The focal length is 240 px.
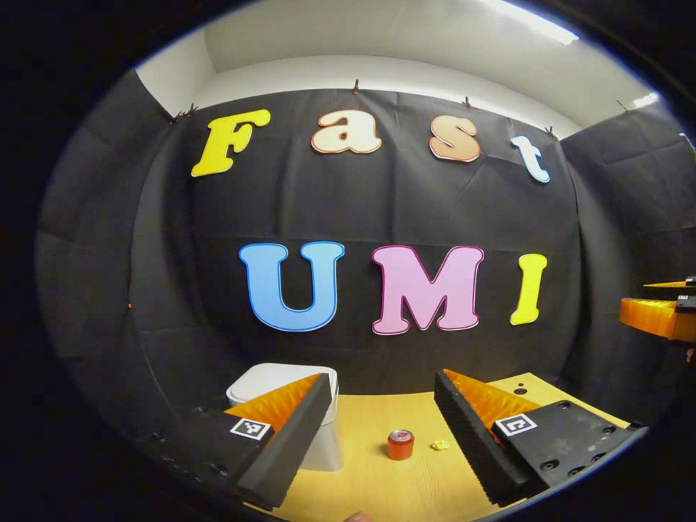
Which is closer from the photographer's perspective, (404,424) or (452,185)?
(404,424)

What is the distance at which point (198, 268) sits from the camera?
0.737 m

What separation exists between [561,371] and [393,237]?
107.9 cm

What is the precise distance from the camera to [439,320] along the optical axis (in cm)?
68.3

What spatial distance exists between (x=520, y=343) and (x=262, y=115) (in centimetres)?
145.3

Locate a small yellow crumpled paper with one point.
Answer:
[438,444]

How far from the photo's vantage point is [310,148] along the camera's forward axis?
710 millimetres

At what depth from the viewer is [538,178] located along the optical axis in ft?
2.102

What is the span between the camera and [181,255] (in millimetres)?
716

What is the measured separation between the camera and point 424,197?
26.92 inches

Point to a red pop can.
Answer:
(399, 444)

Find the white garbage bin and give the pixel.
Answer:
(263, 380)

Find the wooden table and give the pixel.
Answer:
[380,486]

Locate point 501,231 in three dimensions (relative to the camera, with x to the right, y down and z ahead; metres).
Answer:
(0.521, -0.120, 0.666)

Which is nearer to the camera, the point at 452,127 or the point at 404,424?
the point at 404,424

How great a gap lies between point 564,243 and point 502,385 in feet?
2.335

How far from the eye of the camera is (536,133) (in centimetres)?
64.2

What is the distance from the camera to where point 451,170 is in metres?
0.682

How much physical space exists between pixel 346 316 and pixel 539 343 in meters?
0.799

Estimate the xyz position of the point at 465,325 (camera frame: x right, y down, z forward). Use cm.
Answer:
(38.5, 24.7, 67.4)
